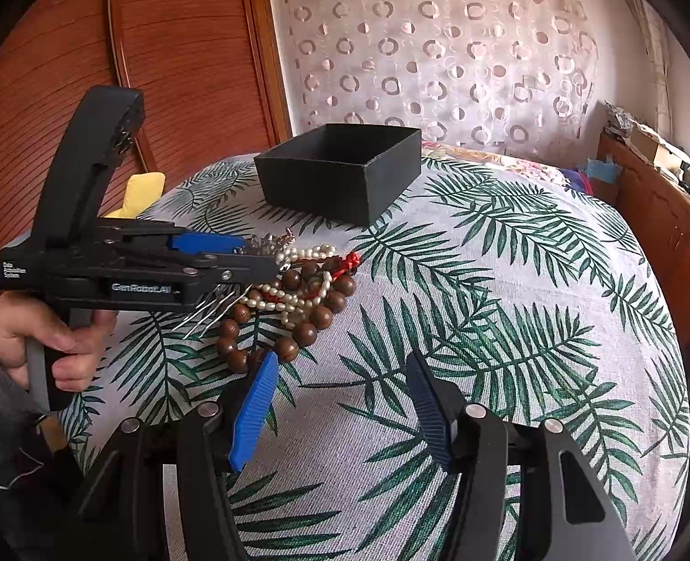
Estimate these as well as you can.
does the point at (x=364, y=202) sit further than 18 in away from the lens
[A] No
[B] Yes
[A] No
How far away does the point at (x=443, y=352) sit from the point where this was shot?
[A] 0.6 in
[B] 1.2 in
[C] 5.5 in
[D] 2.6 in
[C] 5.5 in
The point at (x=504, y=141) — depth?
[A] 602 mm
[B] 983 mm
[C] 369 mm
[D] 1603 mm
[D] 1603 mm
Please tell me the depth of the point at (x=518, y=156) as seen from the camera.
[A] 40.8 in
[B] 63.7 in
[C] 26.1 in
[B] 63.7 in
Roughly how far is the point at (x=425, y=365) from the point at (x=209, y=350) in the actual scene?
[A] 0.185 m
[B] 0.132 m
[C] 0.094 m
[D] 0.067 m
[B] 0.132 m
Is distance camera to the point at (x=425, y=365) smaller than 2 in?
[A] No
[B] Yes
[A] No
